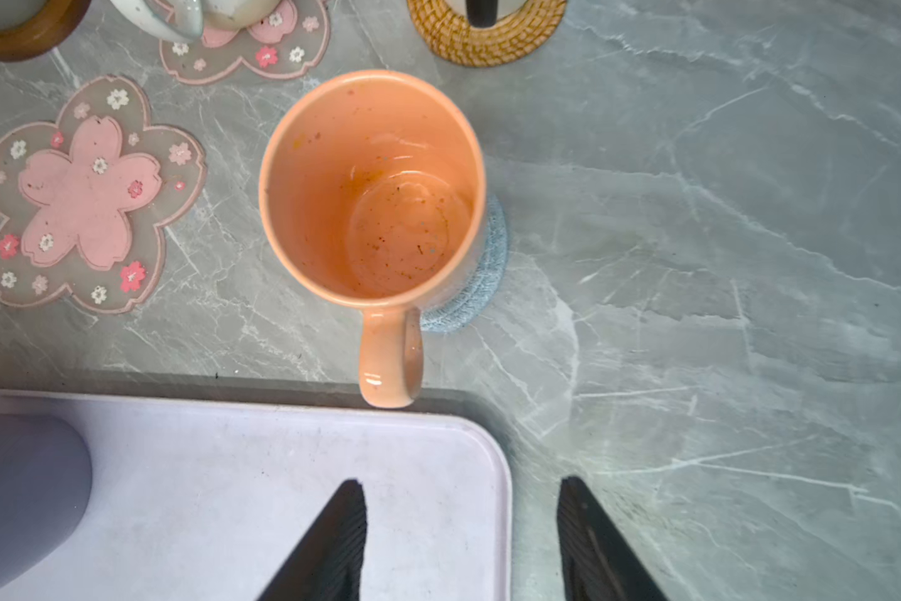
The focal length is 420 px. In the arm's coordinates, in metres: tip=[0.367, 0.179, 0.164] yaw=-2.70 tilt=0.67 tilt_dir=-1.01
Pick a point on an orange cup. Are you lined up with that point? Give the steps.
Orange cup: pixel (372, 187)
Spot straight below the gripper: (481, 406)
Error right in the image ≈ -0.063 m
Error up in the image ≈ 0.118 m
Image right, in the arm's axes = (cos(yaw), sin(yaw)) = (cos(-2.70), sin(-2.70)) = (-0.904, -0.427)
Image up, in the arm's axes = (-sin(yaw), cos(yaw)) = (0.427, -0.904)
Move = error right · image right + error up · image up = -0.063 · (-0.904, -0.427) + 0.118 · (0.427, -0.904) = (0.107, -0.080) m
Goal = tip + move = (0.367, 0.179) + (0.107, -0.080) = (0.474, 0.099) m
Distance to move = √(0.107² + (-0.080)²) = 0.134 m
Lined up (within 0.02 m)? 0.134 ≥ 0.02, so no
